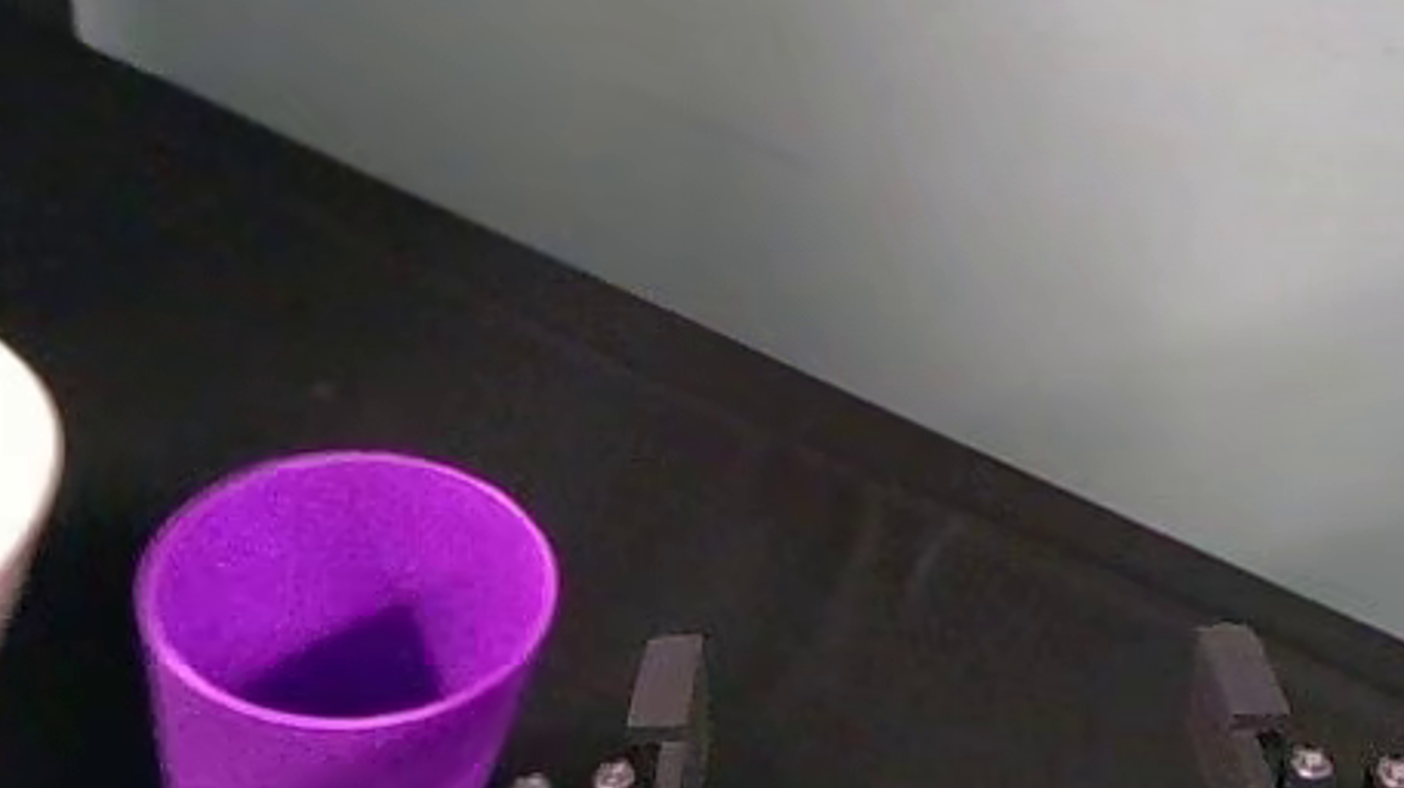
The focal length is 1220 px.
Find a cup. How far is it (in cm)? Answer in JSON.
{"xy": [346, 607], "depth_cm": 24.4}
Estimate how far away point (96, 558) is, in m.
0.308
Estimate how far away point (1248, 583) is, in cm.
41.5
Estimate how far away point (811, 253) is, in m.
0.781
